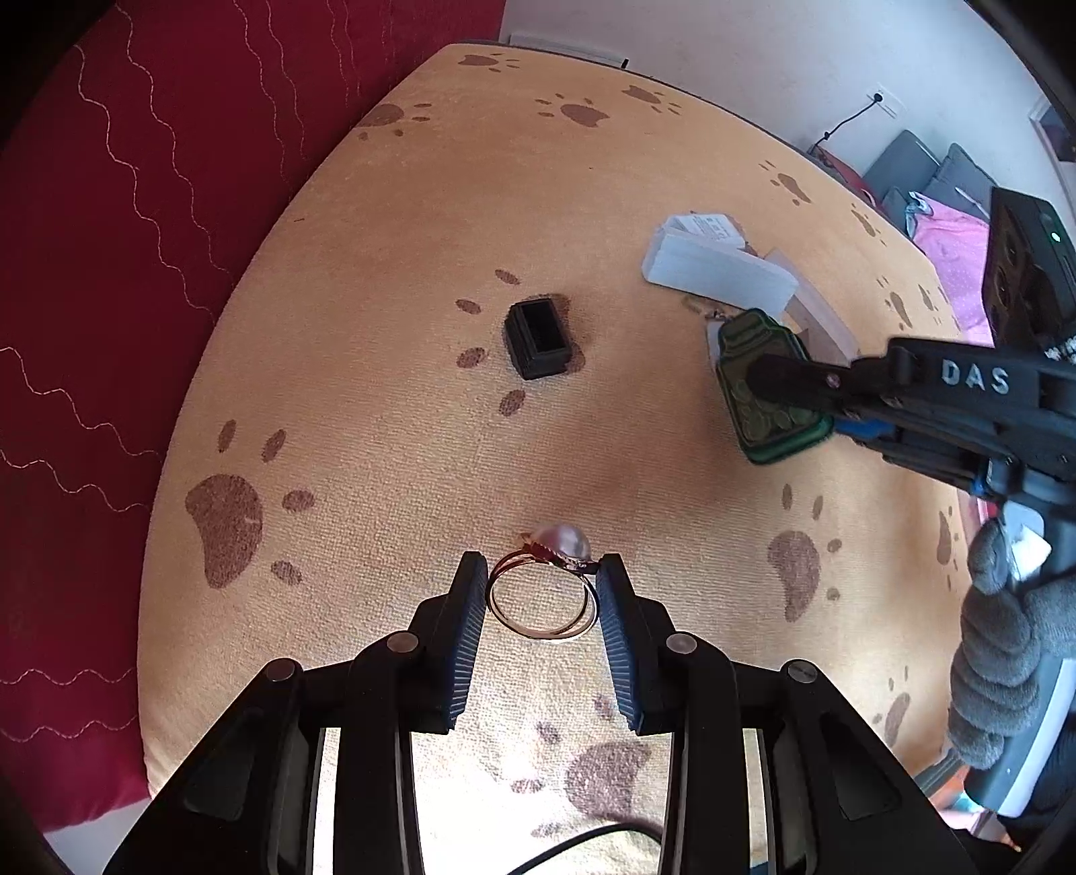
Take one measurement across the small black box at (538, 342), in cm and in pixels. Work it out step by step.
Real span ≈ 3.2 cm
Opposite edges: (525, 299), (548, 376)
Span in pixels = √((548 - 525)² + (376 - 299)²) = 80 px
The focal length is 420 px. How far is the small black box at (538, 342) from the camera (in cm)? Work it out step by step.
Distance from the camera = focal length × real span / span in pixels = 420 × 3.2 / 80 = 16.8 cm
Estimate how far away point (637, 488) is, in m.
0.168
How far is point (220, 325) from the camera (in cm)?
14.9
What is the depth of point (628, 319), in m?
0.191
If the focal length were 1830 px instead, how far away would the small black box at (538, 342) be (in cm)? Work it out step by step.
Distance from the camera = focal length × real span / span in pixels = 1830 × 3.2 / 80 = 73.2 cm
